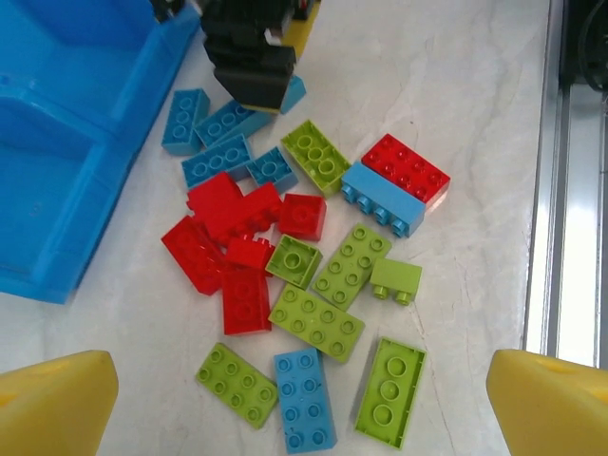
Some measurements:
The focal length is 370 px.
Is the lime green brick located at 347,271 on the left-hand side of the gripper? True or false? False
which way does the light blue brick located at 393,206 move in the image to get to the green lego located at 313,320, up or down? down
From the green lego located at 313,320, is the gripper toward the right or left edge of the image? left
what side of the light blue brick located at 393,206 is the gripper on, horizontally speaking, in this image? left
